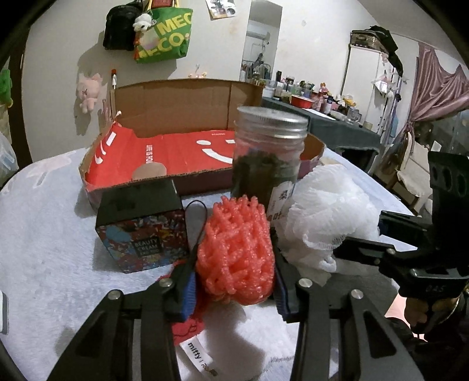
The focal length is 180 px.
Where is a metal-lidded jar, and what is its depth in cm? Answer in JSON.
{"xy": [269, 138], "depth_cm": 11.1}
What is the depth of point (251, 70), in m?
1.113
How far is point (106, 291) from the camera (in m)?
0.114
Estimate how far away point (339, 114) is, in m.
1.089
